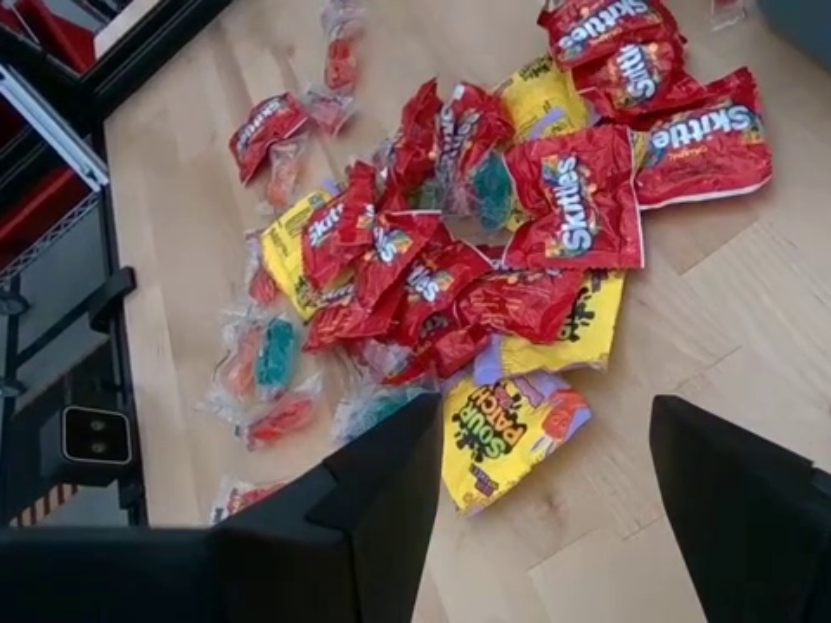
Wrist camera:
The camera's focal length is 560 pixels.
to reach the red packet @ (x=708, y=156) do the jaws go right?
Yes.
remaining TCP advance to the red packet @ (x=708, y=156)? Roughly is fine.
It's 20 cm.
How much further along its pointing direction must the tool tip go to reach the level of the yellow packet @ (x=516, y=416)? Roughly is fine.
Around 15 cm to go.
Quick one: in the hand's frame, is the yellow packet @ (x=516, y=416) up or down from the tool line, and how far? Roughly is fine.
Shift 9 cm down.
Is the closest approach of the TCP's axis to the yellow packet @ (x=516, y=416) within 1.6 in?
No.
